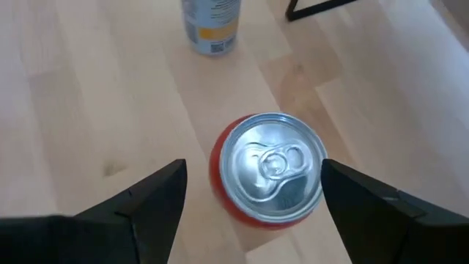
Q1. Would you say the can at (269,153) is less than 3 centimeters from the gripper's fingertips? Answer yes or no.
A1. Yes.

